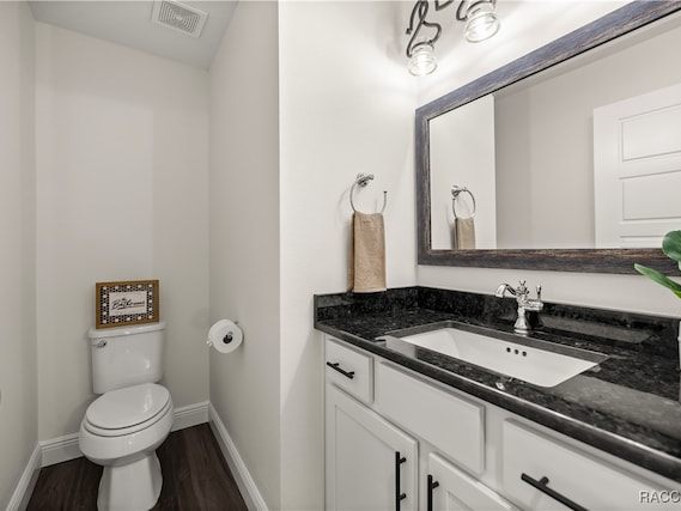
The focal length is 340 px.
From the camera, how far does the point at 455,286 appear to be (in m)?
1.48

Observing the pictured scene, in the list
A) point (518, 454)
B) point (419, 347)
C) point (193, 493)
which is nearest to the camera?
point (518, 454)

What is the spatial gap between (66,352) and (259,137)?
5.52 feet

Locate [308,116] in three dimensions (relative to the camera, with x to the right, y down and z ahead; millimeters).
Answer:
(-126, -547, 1330)

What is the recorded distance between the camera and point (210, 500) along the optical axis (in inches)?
63.6

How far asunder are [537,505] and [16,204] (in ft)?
7.13

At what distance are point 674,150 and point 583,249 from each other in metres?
0.34

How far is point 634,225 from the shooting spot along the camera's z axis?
38.0 inches

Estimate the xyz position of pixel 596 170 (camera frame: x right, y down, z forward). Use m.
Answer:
(0.80, -0.27, 1.05)

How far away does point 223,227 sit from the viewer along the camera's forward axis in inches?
78.9

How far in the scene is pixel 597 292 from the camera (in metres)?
1.04

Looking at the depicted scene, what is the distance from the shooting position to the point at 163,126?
86.1 inches

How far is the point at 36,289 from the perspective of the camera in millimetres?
1855

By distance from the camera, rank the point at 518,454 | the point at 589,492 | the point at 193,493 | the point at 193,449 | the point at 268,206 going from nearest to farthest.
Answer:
the point at 589,492 < the point at 518,454 < the point at 268,206 < the point at 193,493 < the point at 193,449

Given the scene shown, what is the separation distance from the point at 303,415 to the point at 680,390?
1.11 meters

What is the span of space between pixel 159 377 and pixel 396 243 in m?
1.61

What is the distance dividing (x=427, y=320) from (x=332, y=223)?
1.81 ft

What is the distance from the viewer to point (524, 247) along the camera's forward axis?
4.05 feet

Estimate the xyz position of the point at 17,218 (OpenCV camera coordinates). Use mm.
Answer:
(-1478, -170, 1562)

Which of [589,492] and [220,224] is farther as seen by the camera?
[220,224]

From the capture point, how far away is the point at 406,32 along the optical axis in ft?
5.04

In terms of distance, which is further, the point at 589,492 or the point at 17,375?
the point at 17,375

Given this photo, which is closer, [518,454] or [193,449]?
[518,454]
